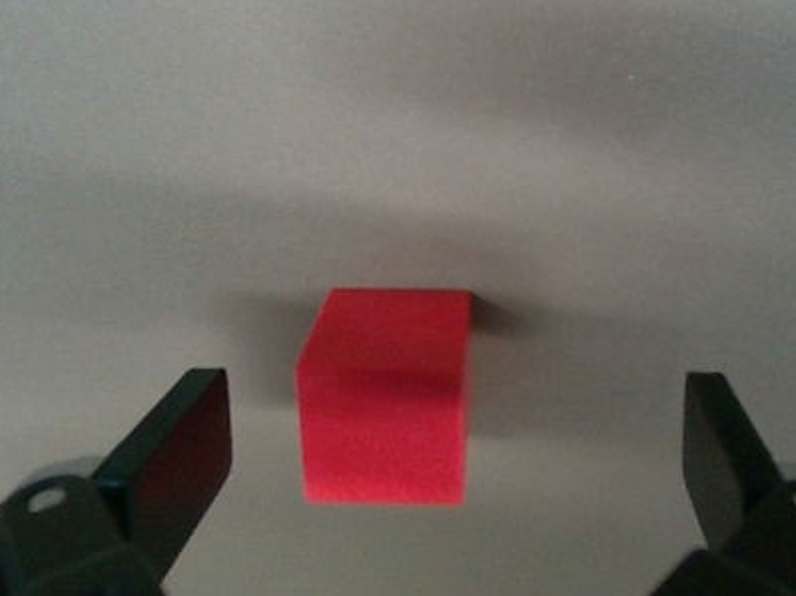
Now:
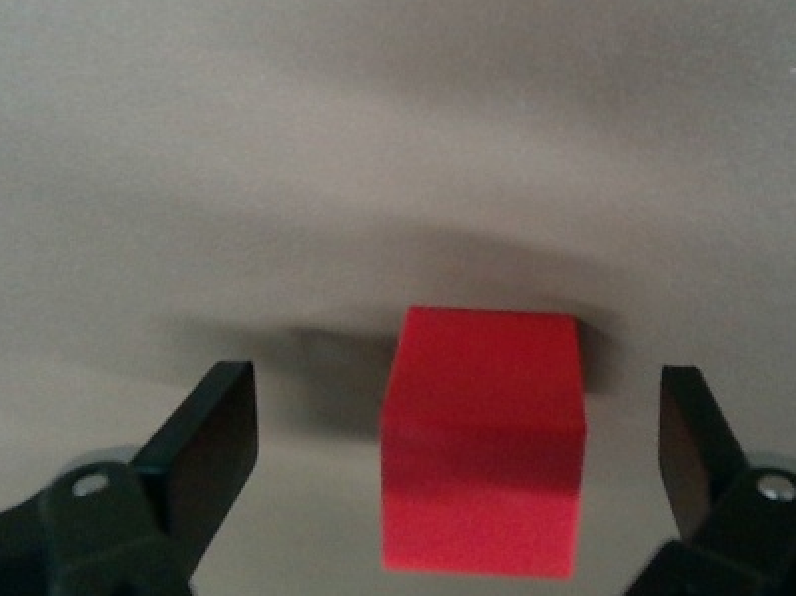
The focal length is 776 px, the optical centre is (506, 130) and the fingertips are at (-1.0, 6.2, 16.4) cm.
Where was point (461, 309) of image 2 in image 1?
[377, 282]
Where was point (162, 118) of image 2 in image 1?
[120, 135]
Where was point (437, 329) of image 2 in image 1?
[353, 296]
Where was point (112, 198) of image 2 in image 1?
[80, 202]
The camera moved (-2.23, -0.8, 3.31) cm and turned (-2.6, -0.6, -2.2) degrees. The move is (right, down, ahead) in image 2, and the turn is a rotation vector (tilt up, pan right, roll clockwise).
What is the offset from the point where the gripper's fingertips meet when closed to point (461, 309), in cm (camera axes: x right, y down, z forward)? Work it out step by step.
Match in image 1: (377, 282)
Lens distortion: small
Corrected for the turn = (377, 282) rotated by (2.6, 0.6, 2.2) degrees = (381, 241)
Disparity in x = 381 - 461 = -80 px
Pixels from centre = 381 - 506 = -125 px
Depth = (focal length * move right - pixels from centre * move ahead) / disparity = (776 * (-2.23) - (-125) * 3.31) / (-80) = (-1730.48 - (-413.75)) / (-80) = -1316.73 / (-80) = 16.5 cm
Right of the camera = (x - centre x) * depth / focal length = (461 - 506) * 16.5 / 776 = -1.0 cm
Down from the camera = (y - centre y) * depth / focal length = (309 - 130) * 16.5 / 776 = 3.8 cm
Offset = (right, down, depth) - fingertips = (-1.0, 3.8, 16.5) - (-1.0, 6.2, 16.4) = (0.0, -2.4, 0.1) cm
Between the fingers? no
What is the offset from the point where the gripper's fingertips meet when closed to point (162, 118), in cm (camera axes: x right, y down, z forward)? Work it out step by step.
Match in image 1: (120, 135)
Lens distortion: small
Corrected for the turn = (120, 135) rotated by (2.6, 0.6, 2.2) degrees = (130, 85)
Disparity in y = 85 - 118 = -33 px
Pixels from centre = 85 - 130 = -45 px
Depth = (focal length * move down - pixels from centre * move ahead) / disparity = (776 * (-0.8) - (-45) * 3.31) / (-33) = (-620.8 - (-148.95)) / (-33) = -471.85 / (-33) = 14.3 cm
Right of the camera = (x - centre x) * depth / focal length = (162 - 506) * 14.3 / 776 = -6.3 cm
Down from the camera = (y - centre y) * depth / focal length = (118 - 130) * 14.3 / 776 = -0.2 cm
Offset = (right, down, depth) - fingertips = (-6.3, -0.2, 14.3) - (-1.0, 6.2, 16.4) = (-5.3, -6.4, -2.1) cm
Between the fingers? no
